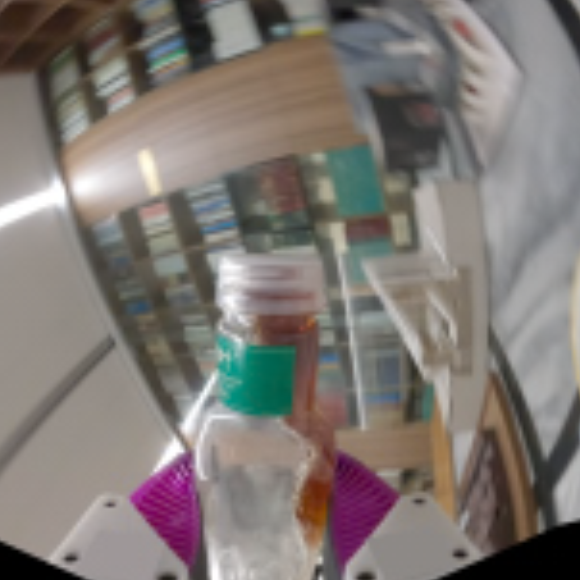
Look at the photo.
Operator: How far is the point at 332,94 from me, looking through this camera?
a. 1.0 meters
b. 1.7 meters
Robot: b
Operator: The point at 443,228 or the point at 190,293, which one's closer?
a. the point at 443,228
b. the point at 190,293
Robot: a
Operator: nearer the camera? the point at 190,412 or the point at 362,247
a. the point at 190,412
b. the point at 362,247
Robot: b
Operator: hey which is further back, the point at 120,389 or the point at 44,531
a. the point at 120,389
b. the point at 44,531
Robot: a
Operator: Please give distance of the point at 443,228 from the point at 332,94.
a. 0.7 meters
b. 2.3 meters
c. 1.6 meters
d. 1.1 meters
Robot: c
